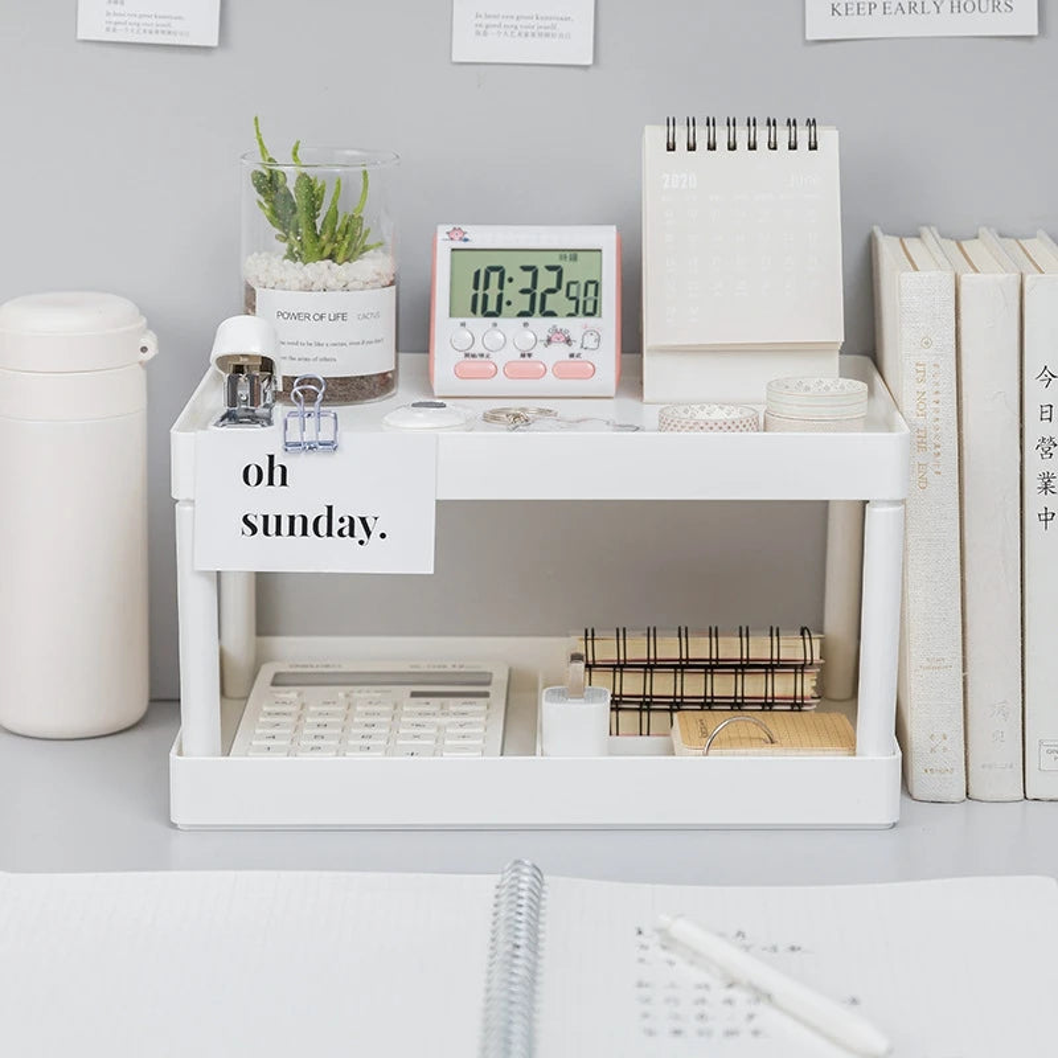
the white note card at [314, 504] overall length - 4 inches.
max dimension of the glass jar planter at [324, 267] - 4 inches.
